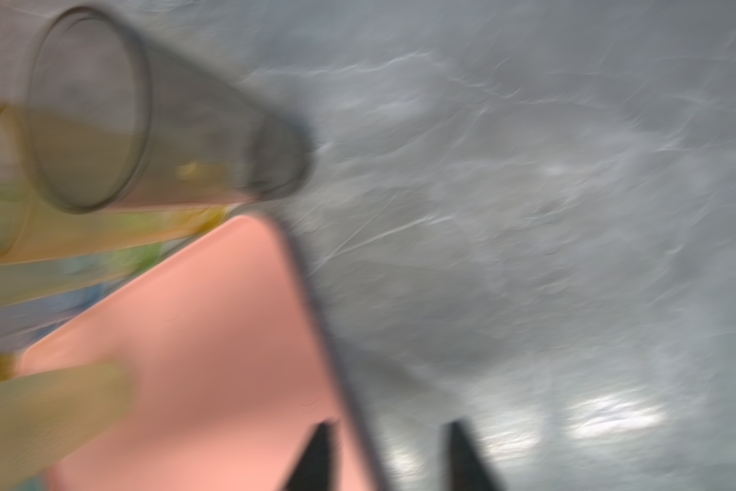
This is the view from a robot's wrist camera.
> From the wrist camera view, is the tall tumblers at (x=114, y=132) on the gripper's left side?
yes
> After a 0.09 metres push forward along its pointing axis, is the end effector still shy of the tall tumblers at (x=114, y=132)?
yes
